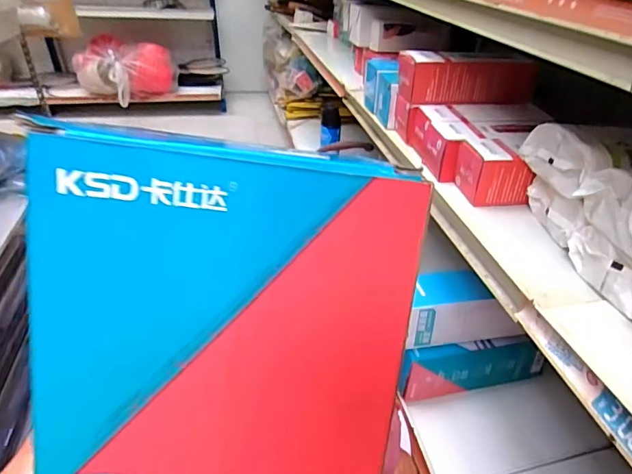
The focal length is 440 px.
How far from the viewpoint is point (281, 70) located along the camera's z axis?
94.93 inches

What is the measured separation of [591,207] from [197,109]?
7.594 feet

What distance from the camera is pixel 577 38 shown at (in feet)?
1.523

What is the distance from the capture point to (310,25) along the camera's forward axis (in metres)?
2.044

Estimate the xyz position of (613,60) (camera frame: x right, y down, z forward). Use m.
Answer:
(0.304, -0.181, 0.423)

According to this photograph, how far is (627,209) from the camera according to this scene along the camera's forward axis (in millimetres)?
472

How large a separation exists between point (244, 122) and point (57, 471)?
7.909 feet

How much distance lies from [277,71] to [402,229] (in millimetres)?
2458

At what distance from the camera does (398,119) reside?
36.74 inches

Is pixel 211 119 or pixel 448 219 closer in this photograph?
pixel 448 219

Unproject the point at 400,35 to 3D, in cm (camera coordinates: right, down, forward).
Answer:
(24.0, -57.3, 122.8)

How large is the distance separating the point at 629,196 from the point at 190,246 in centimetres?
51.7

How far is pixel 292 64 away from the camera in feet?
7.247

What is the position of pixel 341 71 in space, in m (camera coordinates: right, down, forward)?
(0.111, -0.709, 1.874)

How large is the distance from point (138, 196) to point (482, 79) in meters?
0.868

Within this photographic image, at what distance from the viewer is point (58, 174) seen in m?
0.142

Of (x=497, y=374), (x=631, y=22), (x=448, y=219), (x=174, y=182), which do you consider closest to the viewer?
(x=174, y=182)

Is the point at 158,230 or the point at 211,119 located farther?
the point at 211,119

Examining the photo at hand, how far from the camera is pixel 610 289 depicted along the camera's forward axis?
1.675 feet

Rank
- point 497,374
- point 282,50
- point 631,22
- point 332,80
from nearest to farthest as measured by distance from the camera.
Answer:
point 631,22 < point 497,374 < point 332,80 < point 282,50

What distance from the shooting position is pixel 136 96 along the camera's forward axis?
2320 millimetres

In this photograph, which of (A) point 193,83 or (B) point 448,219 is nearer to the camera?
(B) point 448,219

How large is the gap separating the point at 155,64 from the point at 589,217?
231.6 cm
